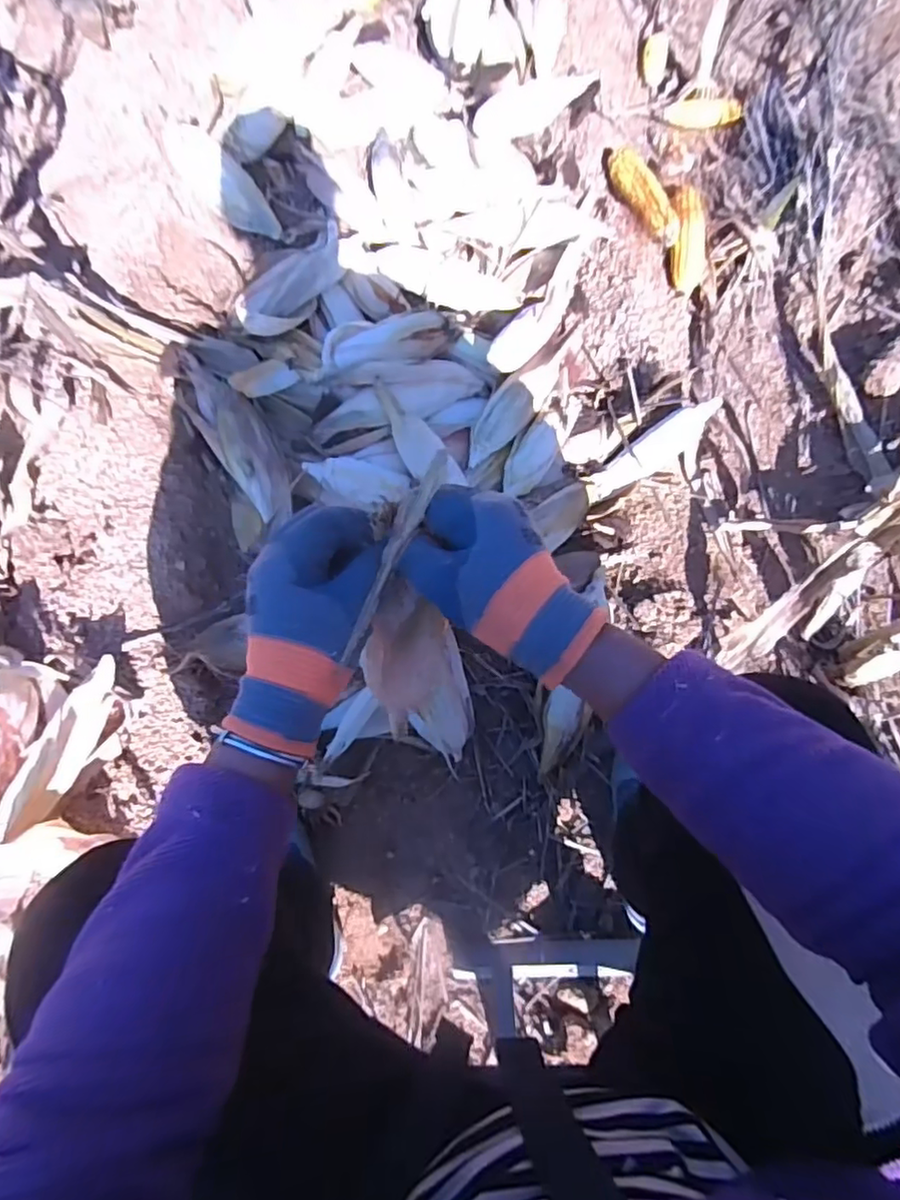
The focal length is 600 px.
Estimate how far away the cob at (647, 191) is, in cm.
88.3
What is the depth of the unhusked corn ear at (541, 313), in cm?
84.4
